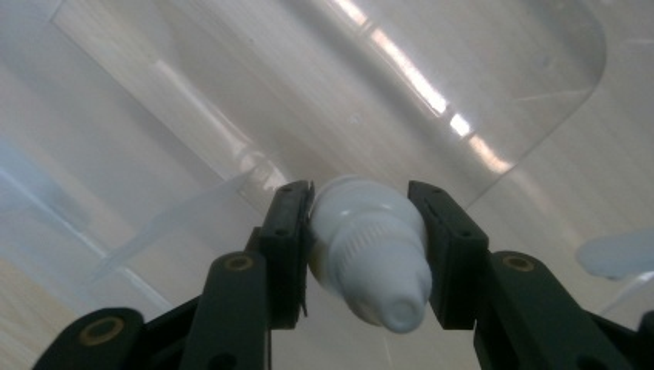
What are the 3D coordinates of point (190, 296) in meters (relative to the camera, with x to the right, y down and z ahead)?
(-0.079, 0.065, 0.193)

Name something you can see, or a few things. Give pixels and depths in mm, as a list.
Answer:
- small white bottle (370, 247): 71 mm

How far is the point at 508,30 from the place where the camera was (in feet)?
0.509

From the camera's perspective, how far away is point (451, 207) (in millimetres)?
89

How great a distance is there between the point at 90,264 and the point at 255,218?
0.337 feet

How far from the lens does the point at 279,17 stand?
15.9 cm

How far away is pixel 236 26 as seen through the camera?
161 mm

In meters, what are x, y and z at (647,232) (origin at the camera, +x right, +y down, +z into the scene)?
(0.166, 0.024, 0.172)

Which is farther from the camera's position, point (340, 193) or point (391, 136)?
point (391, 136)

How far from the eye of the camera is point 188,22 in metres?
0.161

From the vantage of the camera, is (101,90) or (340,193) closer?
(340,193)

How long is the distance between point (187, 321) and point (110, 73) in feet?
0.514

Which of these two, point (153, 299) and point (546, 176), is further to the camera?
point (153, 299)

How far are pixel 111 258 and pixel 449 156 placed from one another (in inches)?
7.67

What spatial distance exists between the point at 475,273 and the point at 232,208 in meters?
0.136

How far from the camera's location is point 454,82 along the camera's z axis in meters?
0.161

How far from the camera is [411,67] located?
0.161 m

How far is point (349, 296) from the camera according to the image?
0.233ft
